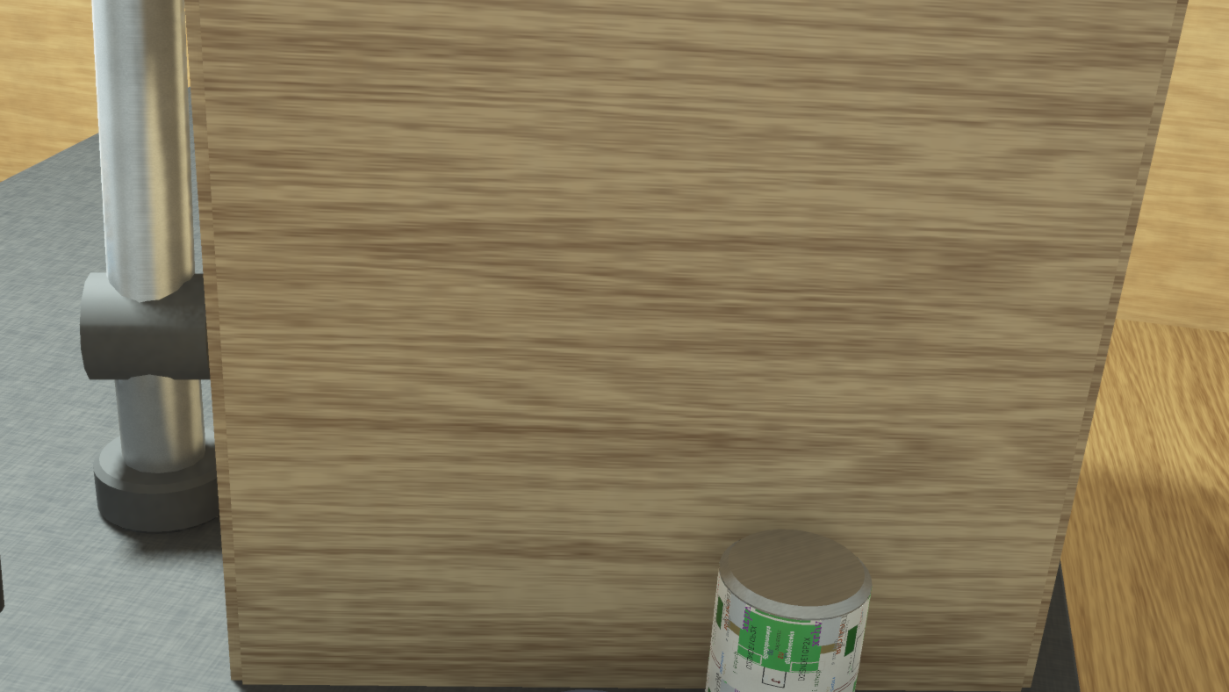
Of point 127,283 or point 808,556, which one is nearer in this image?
point 808,556

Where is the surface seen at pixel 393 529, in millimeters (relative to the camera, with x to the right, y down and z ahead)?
(-111, 93, 710)

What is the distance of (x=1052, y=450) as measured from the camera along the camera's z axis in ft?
2.34

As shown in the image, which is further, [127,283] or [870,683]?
[127,283]

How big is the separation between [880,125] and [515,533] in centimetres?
27.1

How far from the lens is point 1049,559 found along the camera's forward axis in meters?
0.74

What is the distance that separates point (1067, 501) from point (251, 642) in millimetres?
432

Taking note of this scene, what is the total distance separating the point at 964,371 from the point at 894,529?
94mm

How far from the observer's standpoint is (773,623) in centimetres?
65.3

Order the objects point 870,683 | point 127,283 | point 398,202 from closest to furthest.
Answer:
point 398,202 → point 870,683 → point 127,283

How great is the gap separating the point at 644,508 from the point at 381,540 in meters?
0.13

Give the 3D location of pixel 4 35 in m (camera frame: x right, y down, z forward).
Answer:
(-1.472, -0.749, 3.395)

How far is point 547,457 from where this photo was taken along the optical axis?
0.70m

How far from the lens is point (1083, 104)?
2.089ft

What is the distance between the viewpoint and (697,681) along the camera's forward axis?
76.2 centimetres

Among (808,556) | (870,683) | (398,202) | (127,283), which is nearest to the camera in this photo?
(398,202)

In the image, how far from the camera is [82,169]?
1477 mm

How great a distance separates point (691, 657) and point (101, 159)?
17.36 inches

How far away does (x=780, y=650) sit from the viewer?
0.66 meters

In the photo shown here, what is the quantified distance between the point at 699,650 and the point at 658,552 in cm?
6.7

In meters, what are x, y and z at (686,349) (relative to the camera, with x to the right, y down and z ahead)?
(0.034, 0.002, 0.677)

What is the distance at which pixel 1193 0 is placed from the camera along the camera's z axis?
9.438 ft
